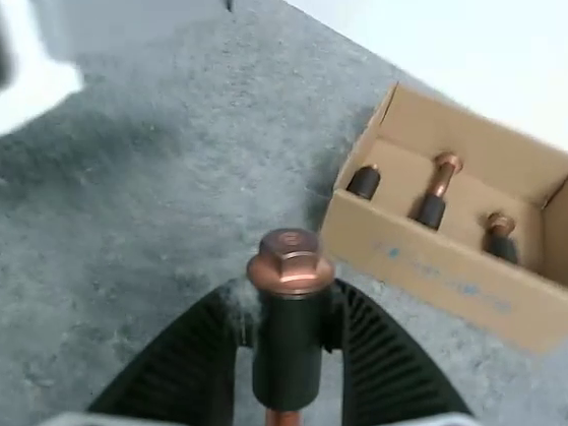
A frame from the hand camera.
**Question:** how wide the copper bolt located at (289, 265) is? [m]
**Answer:** About 0.021m

**Question:** I'd like the distance from the camera to the copper bolt located at (289, 265). [m]
**Answer:** About 0.113m

